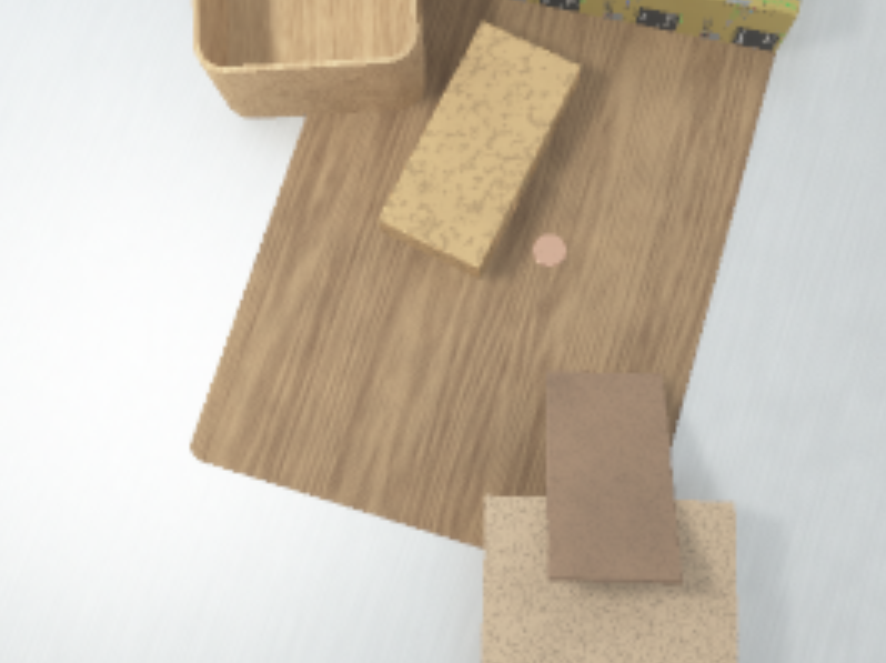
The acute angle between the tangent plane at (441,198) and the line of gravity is 90 deg.
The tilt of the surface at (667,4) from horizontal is 89 deg.
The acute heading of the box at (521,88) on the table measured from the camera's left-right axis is 64 deg.
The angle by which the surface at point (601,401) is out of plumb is 60 deg.
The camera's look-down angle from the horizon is 81 deg.
